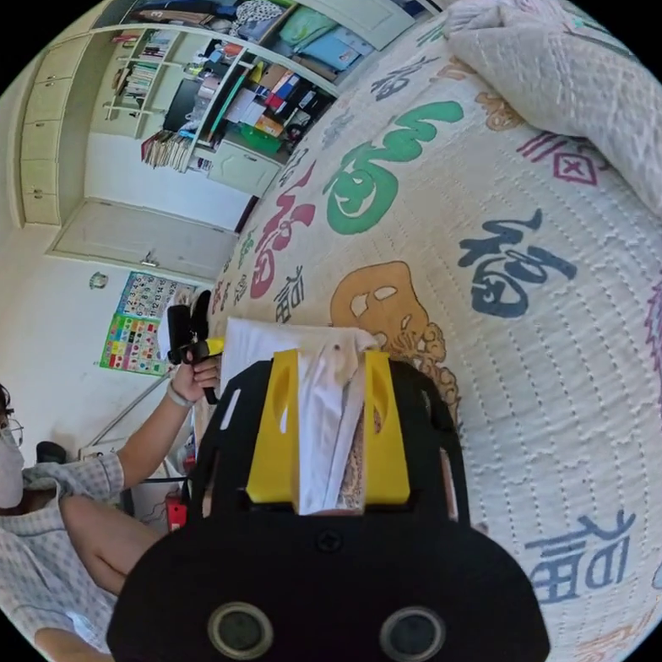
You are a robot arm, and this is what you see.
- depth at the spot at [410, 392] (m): 0.09
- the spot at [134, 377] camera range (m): 1.38
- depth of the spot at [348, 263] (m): 0.19
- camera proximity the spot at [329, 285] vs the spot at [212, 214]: spot at [329, 285]
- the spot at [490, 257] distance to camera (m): 0.10
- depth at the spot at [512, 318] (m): 0.09
